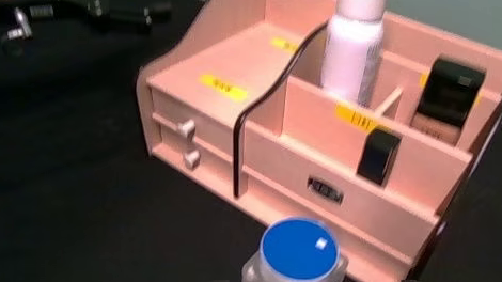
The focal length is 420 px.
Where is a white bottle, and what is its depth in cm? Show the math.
Position in the image: (354, 36)
Opposite edges: (327, 30), (382, 39)
Apparent size = sqrt((382 - 327)^2 + (39 - 30)^2) = 56 px
Actual size ≈ 4.1 cm
Depth = focal length * actual size / apparent size = 420 * 4.1 / 56 = 30.7 cm
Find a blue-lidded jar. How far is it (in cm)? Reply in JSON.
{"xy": [293, 272], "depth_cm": 27.1}
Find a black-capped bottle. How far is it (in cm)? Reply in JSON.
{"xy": [446, 96], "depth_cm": 30.7}
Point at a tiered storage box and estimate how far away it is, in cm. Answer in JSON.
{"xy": [197, 64], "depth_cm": 39.4}
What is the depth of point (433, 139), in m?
0.331
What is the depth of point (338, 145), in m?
0.357
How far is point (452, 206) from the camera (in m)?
0.270
